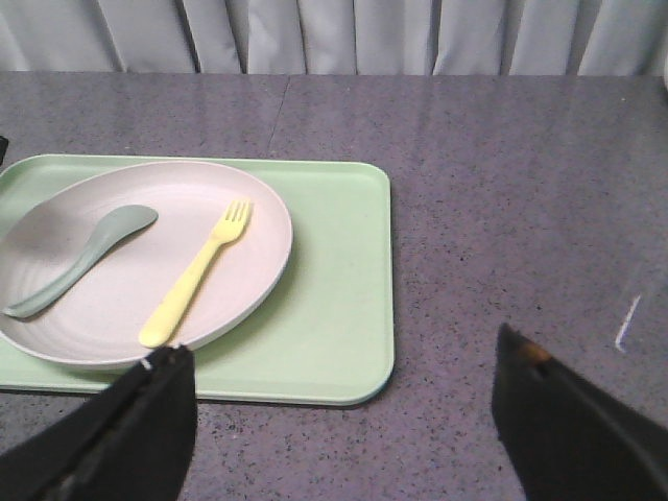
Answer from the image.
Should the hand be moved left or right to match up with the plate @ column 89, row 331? From the hand's current position, the plate is to the left.
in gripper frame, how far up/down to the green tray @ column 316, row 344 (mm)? The up/down offset of the green tray @ column 316, row 344 from the tool axis, in the gripper's own frame, is 123 mm down.
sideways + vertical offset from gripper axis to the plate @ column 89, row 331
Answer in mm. The sideways and vertical offset from the gripper's axis to the plate @ column 89, row 331 is 177 mm left and 120 mm down.
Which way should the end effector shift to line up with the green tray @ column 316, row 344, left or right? Relative to the end effector, the green tray falls on the left.
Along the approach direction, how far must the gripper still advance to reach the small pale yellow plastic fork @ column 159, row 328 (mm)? Looking down the gripper's axis, the fingertips are behind the small pale yellow plastic fork by 220 mm.
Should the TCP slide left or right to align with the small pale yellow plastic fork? With respect to the fingers, the small pale yellow plastic fork is located on the left.
